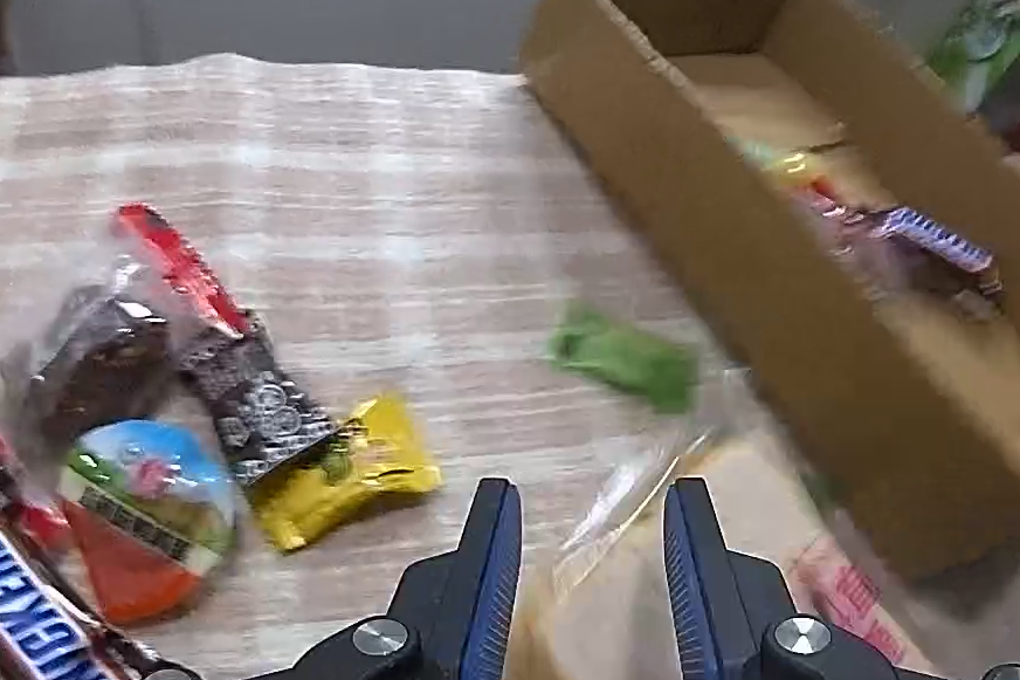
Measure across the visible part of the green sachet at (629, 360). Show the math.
Physical span ≈ 4.6 cm
Edges: (556, 329), (695, 388)
Apparent span = √((695 - 556)² + (388 - 329)²) = 151 px
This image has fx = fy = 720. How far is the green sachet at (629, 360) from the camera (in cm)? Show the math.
Depth = focal length · physical span / apparent span = 720 · 4.6 / 151 = 21.9 cm
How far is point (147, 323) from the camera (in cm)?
14.6
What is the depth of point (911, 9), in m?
0.80
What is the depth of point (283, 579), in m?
0.14
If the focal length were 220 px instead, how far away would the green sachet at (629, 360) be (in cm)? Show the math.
Depth = focal length · physical span / apparent span = 220 · 4.6 / 151 = 6.7 cm
